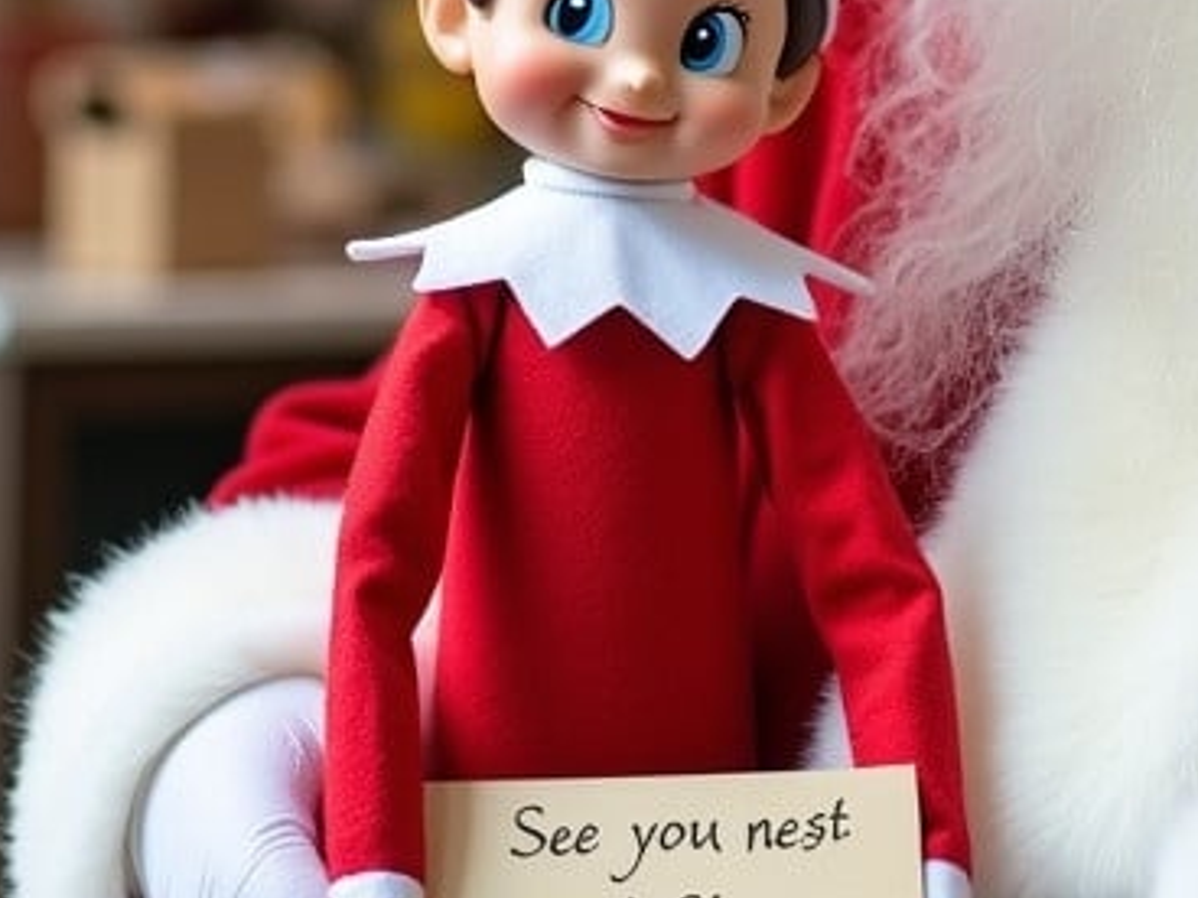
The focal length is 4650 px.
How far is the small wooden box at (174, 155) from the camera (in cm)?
258.8
